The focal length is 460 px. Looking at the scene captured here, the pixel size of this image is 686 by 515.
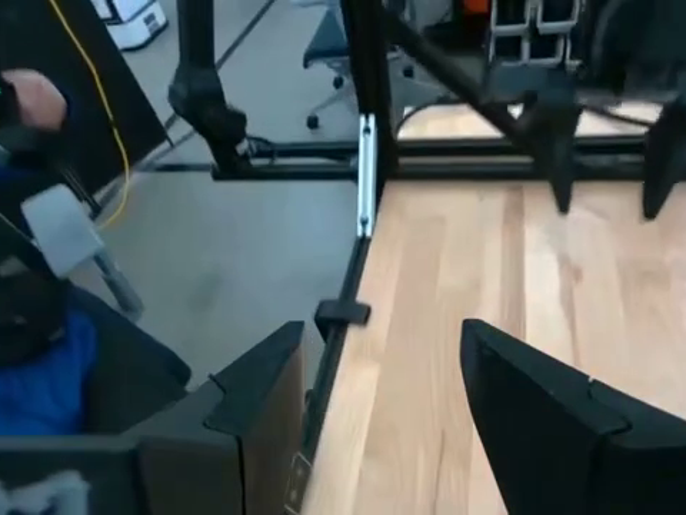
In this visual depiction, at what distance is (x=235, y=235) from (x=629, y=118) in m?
1.477

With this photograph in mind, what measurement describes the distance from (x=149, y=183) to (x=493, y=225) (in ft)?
6.695

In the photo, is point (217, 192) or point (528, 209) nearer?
point (528, 209)

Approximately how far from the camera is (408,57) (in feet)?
1.745

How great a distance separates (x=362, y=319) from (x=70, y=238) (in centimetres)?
60.2

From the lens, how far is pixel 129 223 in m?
2.050

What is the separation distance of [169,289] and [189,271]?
4.02 inches

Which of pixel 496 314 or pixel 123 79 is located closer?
pixel 496 314

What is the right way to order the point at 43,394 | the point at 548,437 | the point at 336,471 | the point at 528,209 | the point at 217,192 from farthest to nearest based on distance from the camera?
the point at 217,192
the point at 43,394
the point at 528,209
the point at 336,471
the point at 548,437

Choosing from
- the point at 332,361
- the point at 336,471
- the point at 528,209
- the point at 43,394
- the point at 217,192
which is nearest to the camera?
the point at 336,471

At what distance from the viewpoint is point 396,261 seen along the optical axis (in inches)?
22.16

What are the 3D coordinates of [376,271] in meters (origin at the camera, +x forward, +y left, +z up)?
(0.558, -0.040, -0.016)

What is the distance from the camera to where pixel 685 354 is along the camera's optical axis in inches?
16.70

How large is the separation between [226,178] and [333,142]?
17.7 centimetres

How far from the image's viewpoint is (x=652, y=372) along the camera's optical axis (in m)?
0.419

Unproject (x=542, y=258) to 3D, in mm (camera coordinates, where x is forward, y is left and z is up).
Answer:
(526, -226, -1)

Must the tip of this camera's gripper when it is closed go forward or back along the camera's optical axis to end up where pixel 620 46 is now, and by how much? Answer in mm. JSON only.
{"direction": "forward", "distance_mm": 172}

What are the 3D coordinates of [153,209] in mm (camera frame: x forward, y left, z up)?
(2092, 863, 218)

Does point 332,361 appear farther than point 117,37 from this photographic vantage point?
No

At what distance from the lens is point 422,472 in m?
0.398

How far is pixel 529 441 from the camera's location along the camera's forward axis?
7.4 centimetres

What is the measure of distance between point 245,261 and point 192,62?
1171 millimetres

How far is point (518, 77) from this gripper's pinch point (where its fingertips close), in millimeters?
252

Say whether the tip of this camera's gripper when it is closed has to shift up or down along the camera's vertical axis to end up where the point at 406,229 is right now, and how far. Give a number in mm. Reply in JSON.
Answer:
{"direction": "up", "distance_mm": 55}

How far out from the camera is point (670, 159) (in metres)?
0.307

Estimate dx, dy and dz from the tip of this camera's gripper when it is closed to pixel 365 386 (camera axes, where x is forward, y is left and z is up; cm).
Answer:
(35.3, -1.3, -11.0)

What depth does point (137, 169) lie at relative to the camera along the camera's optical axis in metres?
2.386
